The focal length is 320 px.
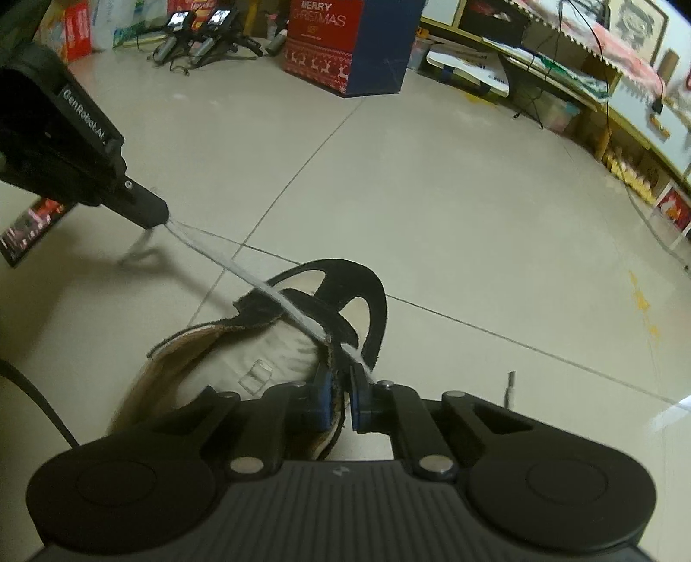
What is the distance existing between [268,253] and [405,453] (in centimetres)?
25.0

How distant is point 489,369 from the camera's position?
0.257 m

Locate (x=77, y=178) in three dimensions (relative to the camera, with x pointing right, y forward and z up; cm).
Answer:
(-15.2, 13.1, 6.6)

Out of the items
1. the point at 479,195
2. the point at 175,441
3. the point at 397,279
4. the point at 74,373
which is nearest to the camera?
the point at 175,441

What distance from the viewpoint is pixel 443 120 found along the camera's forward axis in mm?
587

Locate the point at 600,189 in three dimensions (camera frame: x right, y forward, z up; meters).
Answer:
(0.712, 0.633, 0.284)

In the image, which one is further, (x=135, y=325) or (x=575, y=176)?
(x=575, y=176)

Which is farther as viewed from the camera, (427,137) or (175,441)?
(427,137)

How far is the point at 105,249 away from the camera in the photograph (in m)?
0.258

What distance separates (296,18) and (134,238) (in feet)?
1.931

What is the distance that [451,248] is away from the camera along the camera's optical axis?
1.113 feet

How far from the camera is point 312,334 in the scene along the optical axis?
15.9 centimetres

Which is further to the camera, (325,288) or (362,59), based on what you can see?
(362,59)

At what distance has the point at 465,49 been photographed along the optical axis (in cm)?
76.9

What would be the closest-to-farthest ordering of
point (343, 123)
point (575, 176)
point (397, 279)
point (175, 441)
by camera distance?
point (175, 441), point (397, 279), point (343, 123), point (575, 176)

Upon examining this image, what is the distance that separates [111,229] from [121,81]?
0.658 meters

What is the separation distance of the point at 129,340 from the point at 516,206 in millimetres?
519

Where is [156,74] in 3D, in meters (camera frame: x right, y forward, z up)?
(-0.469, 0.582, 0.558)

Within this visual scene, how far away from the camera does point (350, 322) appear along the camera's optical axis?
0.182 m

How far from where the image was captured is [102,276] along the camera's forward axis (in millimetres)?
241

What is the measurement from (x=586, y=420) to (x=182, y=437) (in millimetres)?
349

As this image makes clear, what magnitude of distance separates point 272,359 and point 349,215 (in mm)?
228

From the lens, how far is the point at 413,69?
33.50 inches
